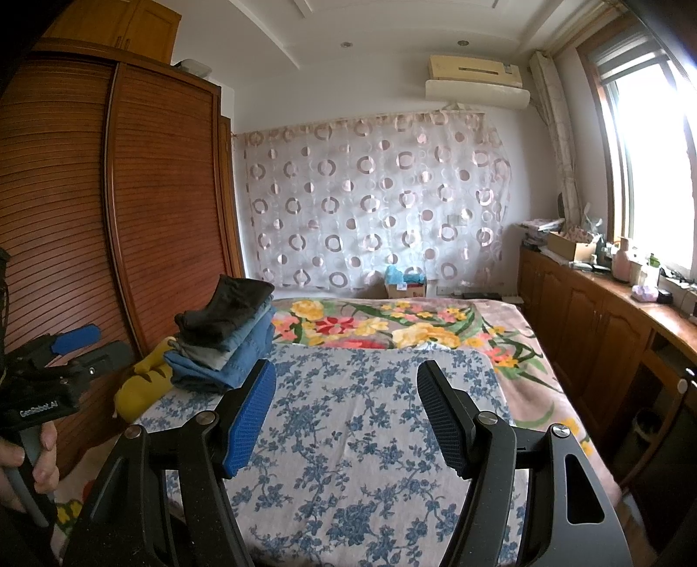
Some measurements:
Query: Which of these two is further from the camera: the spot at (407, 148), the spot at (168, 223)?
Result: The spot at (407, 148), I'd say.
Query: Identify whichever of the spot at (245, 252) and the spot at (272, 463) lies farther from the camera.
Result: The farther one is the spot at (245, 252).
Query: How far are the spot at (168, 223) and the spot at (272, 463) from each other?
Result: approx 100.2cm
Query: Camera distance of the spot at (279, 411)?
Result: It's 45.4cm away.
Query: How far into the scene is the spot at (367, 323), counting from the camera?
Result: Its depth is about 130.7cm.
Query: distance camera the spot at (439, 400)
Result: About 9.3cm from the camera.
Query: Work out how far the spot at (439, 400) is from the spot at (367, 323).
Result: My estimate is 121.8cm.
